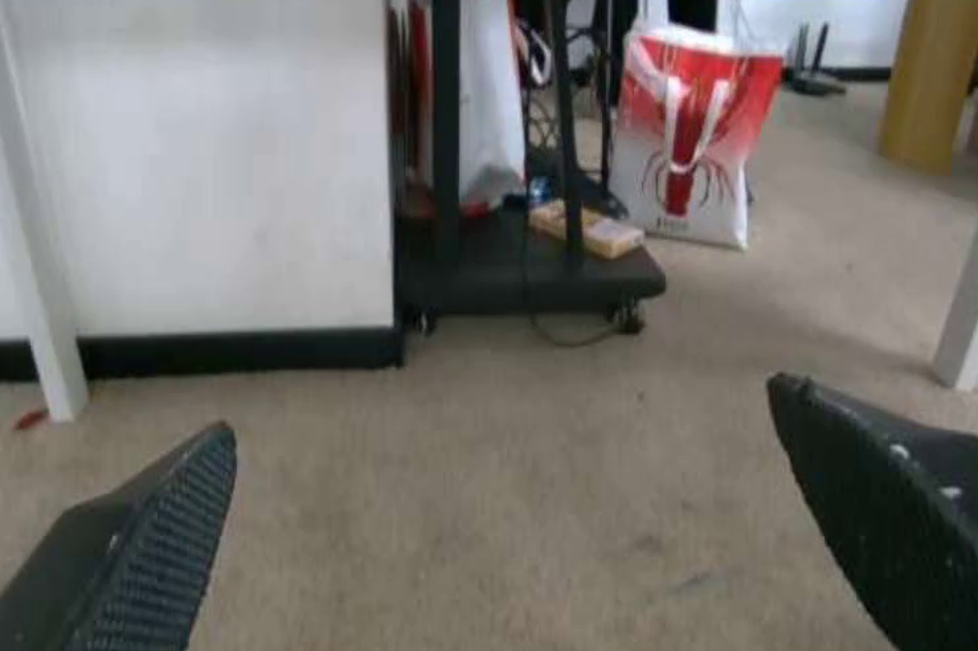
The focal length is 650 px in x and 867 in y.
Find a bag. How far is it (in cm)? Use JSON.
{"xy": [696, 93], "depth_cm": 121.9}
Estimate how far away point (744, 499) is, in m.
0.72
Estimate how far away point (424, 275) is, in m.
0.97
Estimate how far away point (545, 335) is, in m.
1.01
